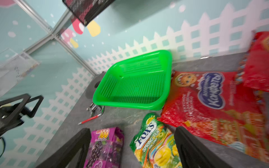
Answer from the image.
How far apart are the spot at (192,119) and the purple pack located at (104,146) in real space, point to point, in mm? 288
Give me the depth of the purple pack located at (104,146). Answer in mm. 320
Relative to the camera, is the spot at (64,36) nearer than the spot at (192,119)? Answer yes or no. no
Give me the depth of the spot at (45,101). Answer in mm. 657
If you stretched a string from the spot at (106,145) straight to the spot at (127,140), how long would it be, in mm? 77
The spot at (79,58) and the spot at (106,145): which one is nearer to the camera? spot at (106,145)
farther from camera: the spot at (127,140) than the spot at (194,127)? Answer yes or no. yes
